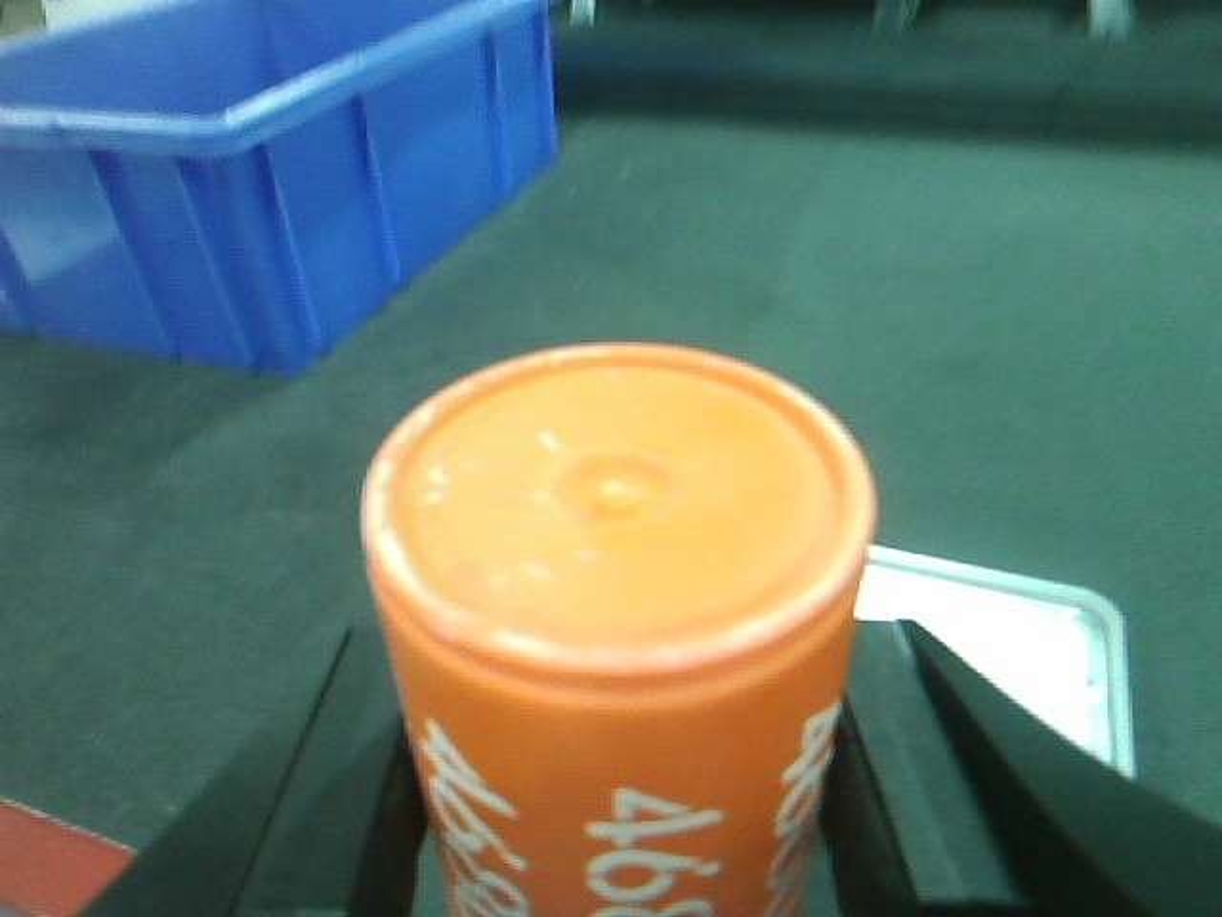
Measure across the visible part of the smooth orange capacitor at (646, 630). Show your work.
Physical size ≈ 3.7 cm
Edges: (386, 630), (850, 630)
Size in pixels = 850 - 386 = 464 px
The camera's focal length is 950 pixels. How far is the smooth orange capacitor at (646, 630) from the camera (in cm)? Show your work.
Distance from the camera = focal length * physical size / size in pixels = 950 * 3.7 / 464 = 7.6 cm
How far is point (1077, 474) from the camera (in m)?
0.50
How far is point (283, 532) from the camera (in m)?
0.49
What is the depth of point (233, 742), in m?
0.39
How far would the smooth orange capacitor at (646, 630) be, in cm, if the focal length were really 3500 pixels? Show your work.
Distance from the camera = focal length * physical size / size in pixels = 3500 * 3.7 / 464 = 27.9 cm
